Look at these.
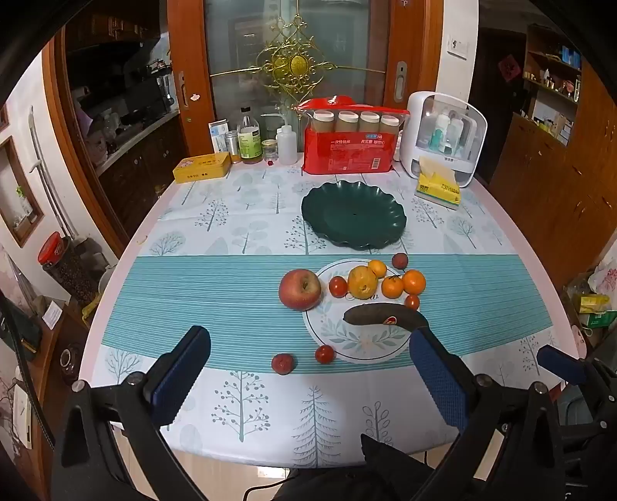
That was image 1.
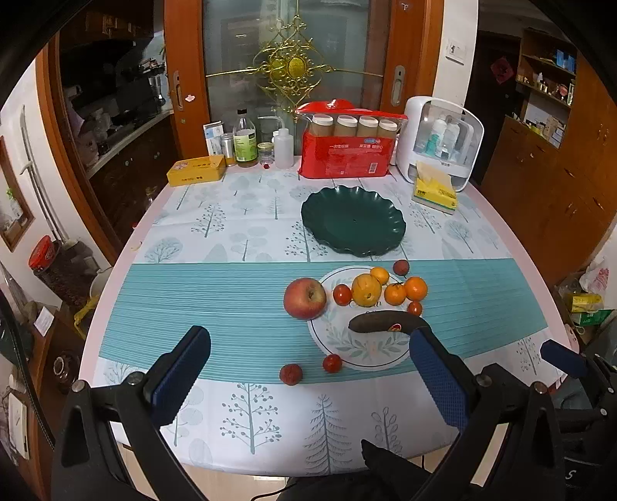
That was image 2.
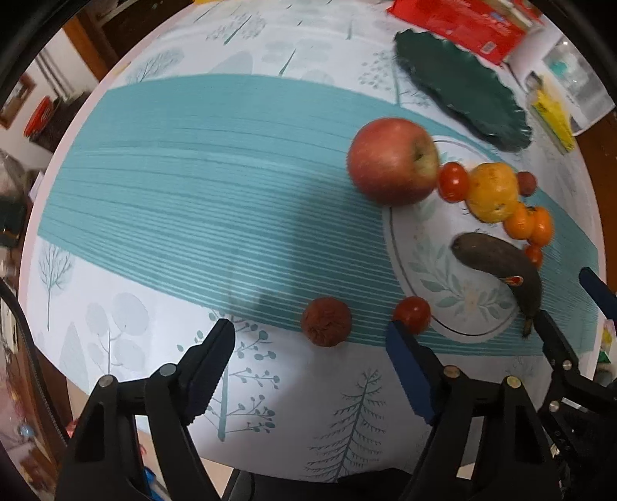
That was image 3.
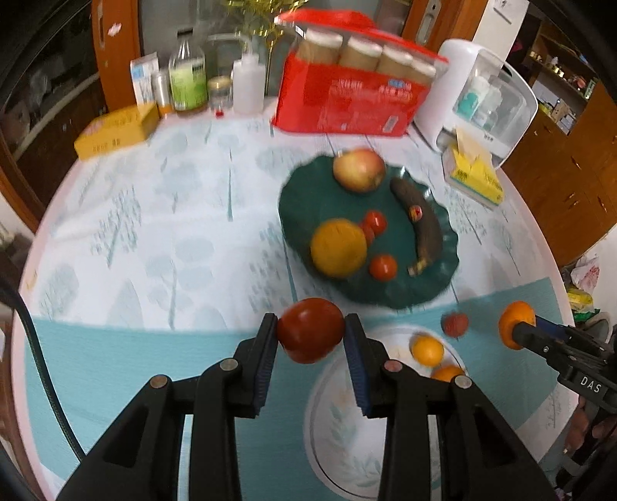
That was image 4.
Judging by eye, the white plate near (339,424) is eighteen centimetres from the camera.
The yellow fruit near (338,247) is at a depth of twenty-one centimetres.
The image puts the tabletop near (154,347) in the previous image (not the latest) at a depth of fifteen centimetres.
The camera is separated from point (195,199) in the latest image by twenty-eight centimetres.
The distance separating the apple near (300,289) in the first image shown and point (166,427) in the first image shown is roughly thirty-one centimetres.
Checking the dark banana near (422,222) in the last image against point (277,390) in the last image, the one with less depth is point (277,390) in the last image.
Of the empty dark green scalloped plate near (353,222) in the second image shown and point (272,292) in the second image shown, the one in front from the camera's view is point (272,292) in the second image shown.
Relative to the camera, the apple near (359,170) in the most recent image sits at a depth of twenty-seven centimetres.
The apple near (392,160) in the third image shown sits twelve centimetres from the camera.
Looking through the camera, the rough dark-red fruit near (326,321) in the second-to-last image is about fourteen centimetres away.
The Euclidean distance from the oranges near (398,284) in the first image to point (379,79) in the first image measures seventy-two centimetres.
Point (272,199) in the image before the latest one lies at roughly seventeen centimetres from the camera.
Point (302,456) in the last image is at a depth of sixteen centimetres.
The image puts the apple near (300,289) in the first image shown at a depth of thirty-five centimetres.
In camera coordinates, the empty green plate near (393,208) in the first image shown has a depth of fifty-five centimetres.
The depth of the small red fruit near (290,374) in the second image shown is thirty centimetres.
